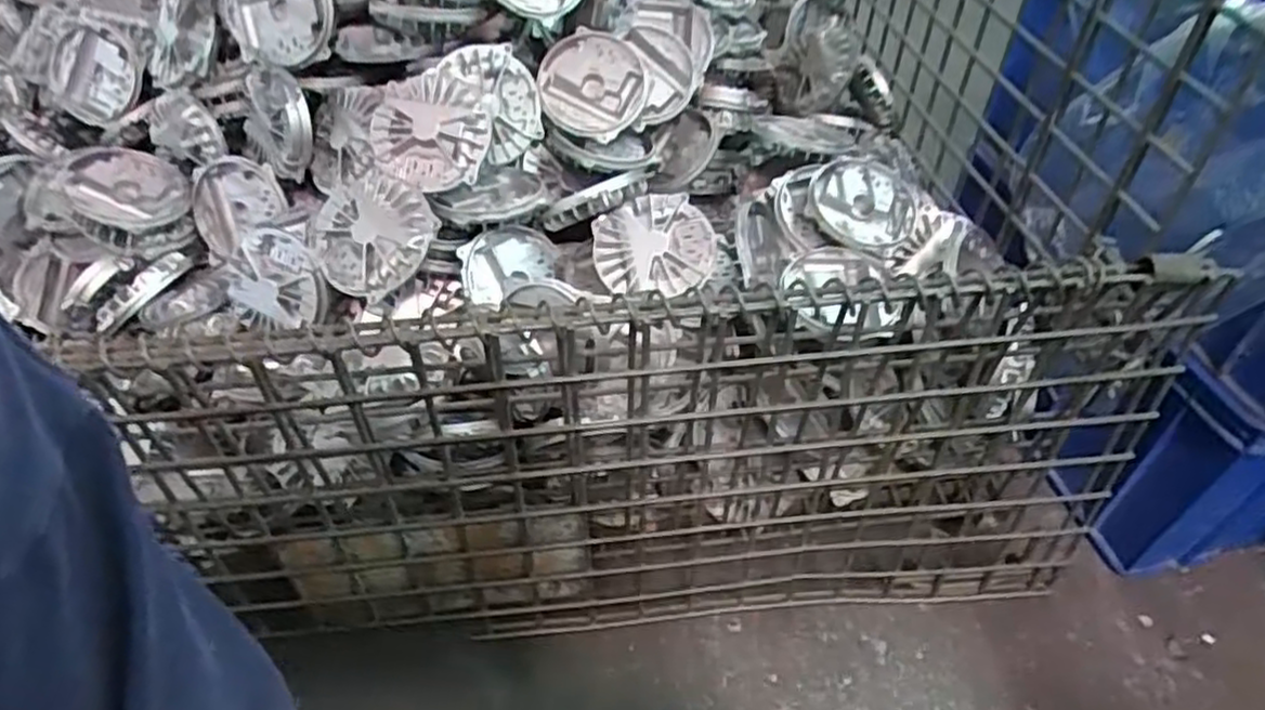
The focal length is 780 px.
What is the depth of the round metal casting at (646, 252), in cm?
68.6
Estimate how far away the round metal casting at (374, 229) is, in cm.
68.4
